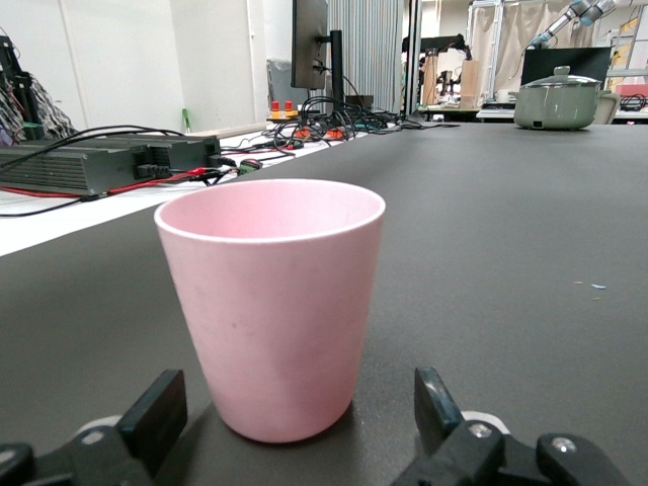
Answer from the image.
Prompt: In image pixels, stepping by dx = x of the cup minus x of the monitor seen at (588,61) moves you which way, right or left?
A. left
B. right
Response: A. left

Prompt: From the camera's view, is it untrue that the monitor is not to the right of the cup?
A. yes
B. no
Response: A. yes

Prompt: When painting this scene from back to front, would the cup be painted before the monitor?
A. yes
B. no
Response: B. no

Prompt: Suppose one were moved onto the camera's line of sight to the other, both keeping their distances. Which of the cup or the monitor would do the blocking?
A. the cup
B. the monitor
Response: A. the cup

